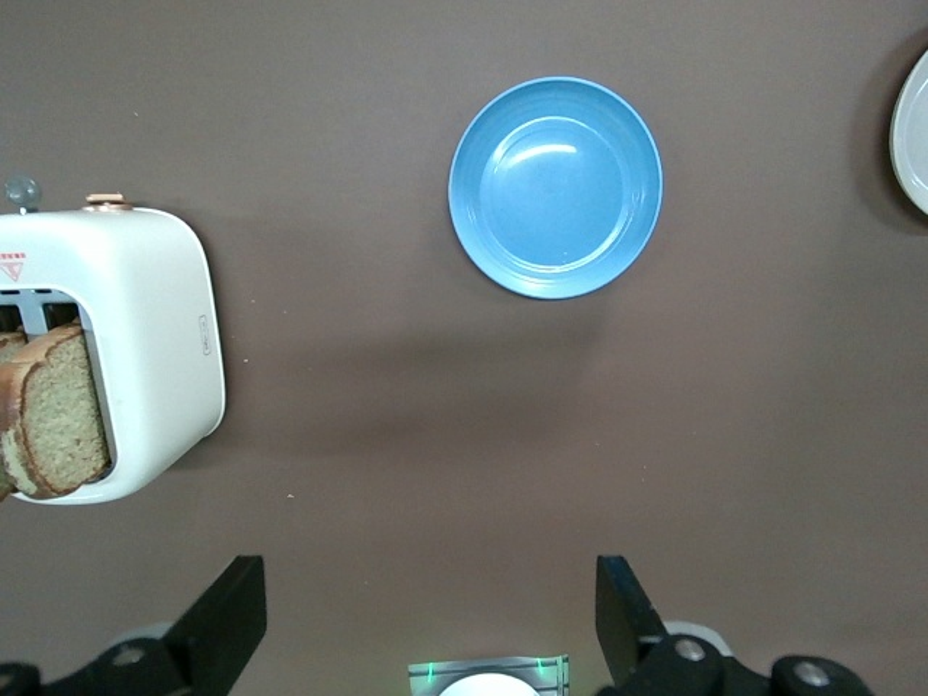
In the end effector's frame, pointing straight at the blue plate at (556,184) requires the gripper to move up.
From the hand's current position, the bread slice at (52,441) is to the left.
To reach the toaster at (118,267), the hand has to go left.
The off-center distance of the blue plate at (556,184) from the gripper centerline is 0.09 m right.
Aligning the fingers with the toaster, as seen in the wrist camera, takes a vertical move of 0.10 m up.
